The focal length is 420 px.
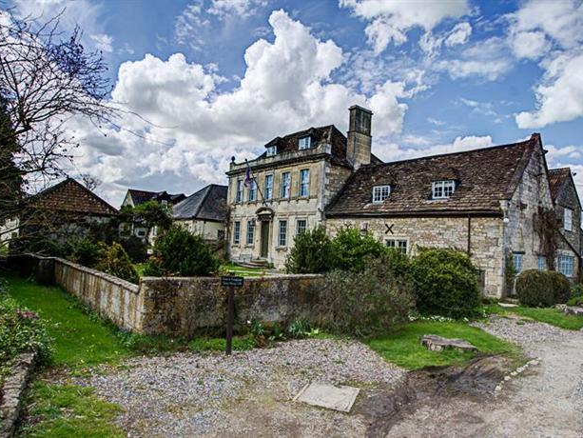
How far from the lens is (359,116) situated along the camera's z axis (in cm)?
2675

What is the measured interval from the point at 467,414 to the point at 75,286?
11.9 metres

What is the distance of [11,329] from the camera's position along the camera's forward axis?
22.8ft

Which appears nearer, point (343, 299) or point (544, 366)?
point (544, 366)

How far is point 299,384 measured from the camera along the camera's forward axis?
6.72 meters

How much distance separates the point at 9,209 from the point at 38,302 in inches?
347

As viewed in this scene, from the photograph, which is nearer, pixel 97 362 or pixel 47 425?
pixel 47 425

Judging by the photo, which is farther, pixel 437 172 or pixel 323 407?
pixel 437 172

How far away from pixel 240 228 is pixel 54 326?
22.9m

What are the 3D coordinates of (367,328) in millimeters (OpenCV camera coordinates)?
(1866, 2695, 10217)

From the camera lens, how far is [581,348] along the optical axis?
10.1 metres

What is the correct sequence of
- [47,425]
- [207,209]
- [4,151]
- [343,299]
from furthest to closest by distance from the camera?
[207,209]
[343,299]
[47,425]
[4,151]

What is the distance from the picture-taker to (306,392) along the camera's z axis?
6.31 m

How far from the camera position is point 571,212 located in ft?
80.9

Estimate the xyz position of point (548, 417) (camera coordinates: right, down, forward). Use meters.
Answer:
(3.52, 2.72, 5.71)

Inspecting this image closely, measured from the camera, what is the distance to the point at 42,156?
4276 millimetres

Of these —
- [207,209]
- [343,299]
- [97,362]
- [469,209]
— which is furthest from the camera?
[207,209]

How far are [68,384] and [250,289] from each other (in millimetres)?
4363

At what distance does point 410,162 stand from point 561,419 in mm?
19978

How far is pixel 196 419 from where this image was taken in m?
5.20

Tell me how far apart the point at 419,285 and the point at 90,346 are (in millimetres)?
9691

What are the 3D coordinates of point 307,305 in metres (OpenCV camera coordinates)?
(0.41, 2.21, 10.69)

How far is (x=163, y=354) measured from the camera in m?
7.82
